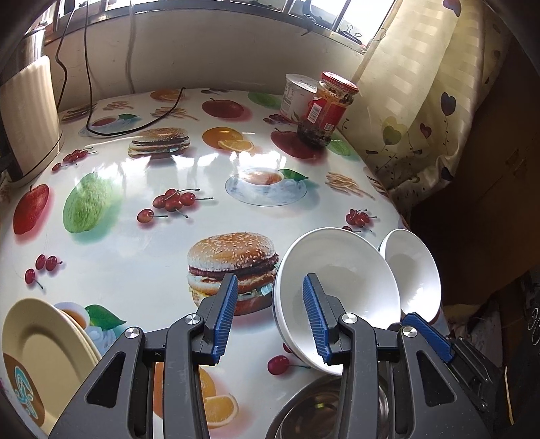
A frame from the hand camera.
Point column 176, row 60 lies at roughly 31.3 cm from the camera.
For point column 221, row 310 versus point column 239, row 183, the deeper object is point column 239, row 183.
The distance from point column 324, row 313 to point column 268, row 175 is 22.3 cm.
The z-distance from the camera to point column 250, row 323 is 17.0 cm.
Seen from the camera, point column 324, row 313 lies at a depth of 8.2 cm.
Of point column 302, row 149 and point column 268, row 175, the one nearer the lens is point column 268, row 175.
